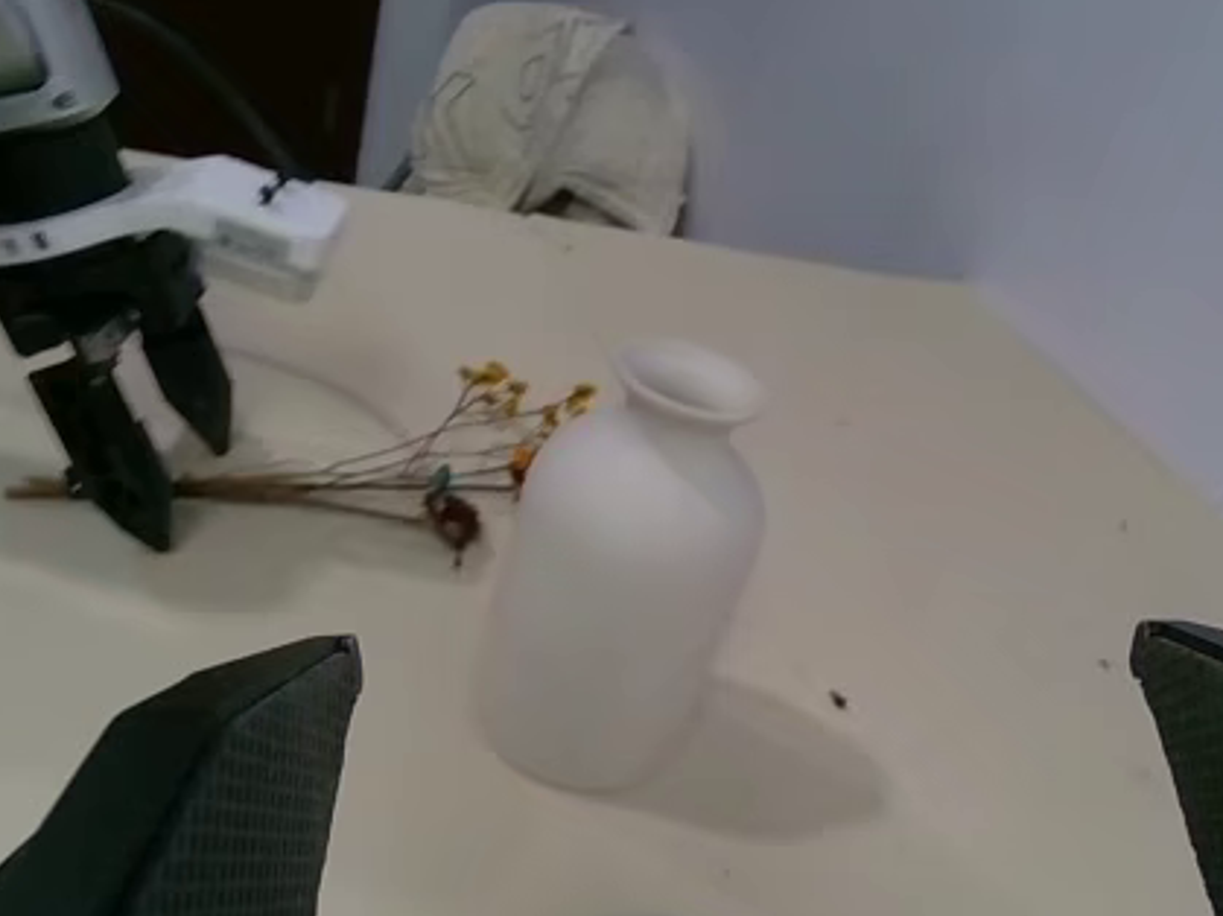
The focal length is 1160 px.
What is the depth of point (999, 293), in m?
0.96
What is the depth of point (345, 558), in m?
0.44
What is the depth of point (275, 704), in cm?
8.4
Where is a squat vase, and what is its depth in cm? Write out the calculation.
Pixel: (617, 576)
Endpoints: (539, 776), (709, 351)
Span in pixels = sqrt((709 - 539)^2 + (776 - 351)^2) = 458 px
Real span ≈ 14.8 cm
Distance = focal length * real span / span in pixels = 1160 * 14.8 / 458 = 37.5 cm
